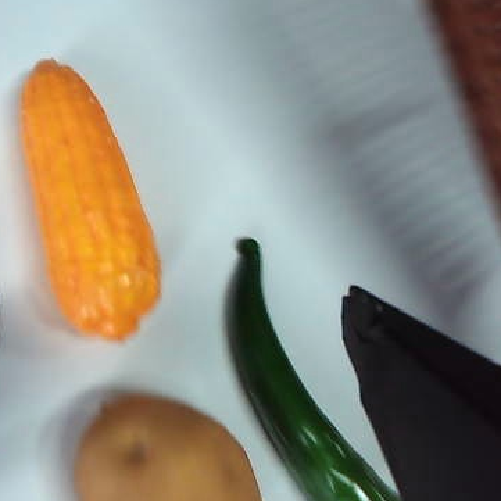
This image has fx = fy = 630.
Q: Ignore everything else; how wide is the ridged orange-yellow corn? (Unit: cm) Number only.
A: 4.3
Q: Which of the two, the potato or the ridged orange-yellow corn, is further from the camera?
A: ridged orange-yellow corn
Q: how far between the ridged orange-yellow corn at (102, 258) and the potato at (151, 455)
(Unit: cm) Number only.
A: 7.7
